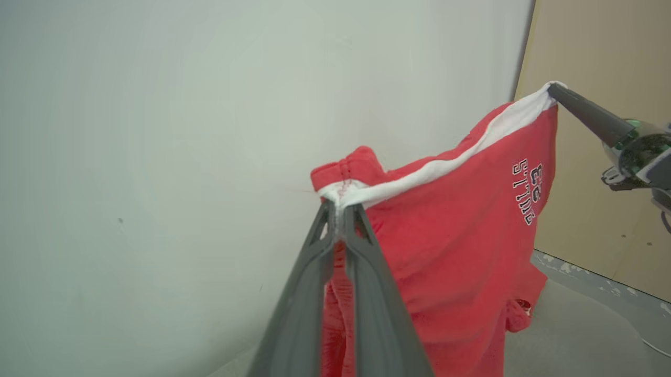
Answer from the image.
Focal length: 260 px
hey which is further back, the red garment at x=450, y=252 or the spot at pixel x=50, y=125 the spot at pixel x=50, y=125
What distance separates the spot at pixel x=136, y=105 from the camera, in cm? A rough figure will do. 33 cm
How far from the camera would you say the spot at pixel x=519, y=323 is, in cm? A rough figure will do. 45 cm
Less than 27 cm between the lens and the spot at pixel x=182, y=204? no
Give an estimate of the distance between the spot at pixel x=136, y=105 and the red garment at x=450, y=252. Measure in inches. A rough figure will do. 16 in
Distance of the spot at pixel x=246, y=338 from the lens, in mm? 551 mm
